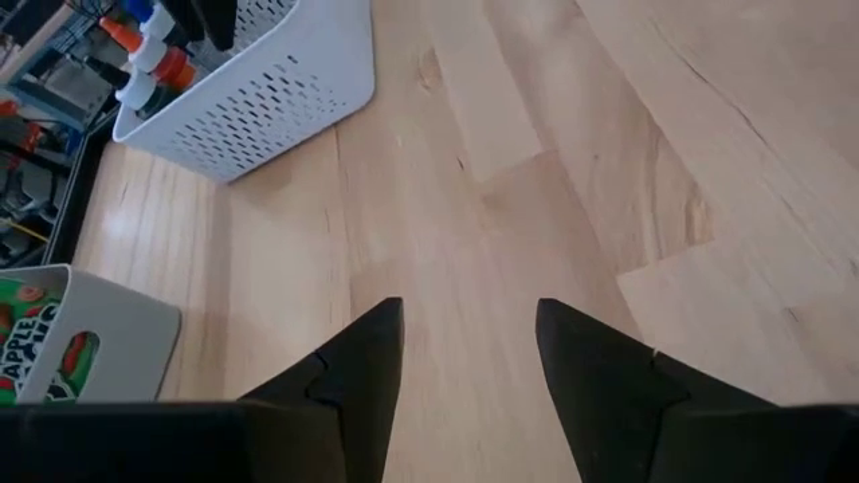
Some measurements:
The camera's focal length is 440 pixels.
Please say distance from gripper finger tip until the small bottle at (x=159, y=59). 36.3 cm.
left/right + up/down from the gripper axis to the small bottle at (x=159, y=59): Left by 22.7 cm; up by 7.7 cm.
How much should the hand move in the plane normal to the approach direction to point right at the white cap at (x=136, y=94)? Left by 22.9 cm; up by 5.2 cm.
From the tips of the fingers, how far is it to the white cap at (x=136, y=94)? 33.4 cm.
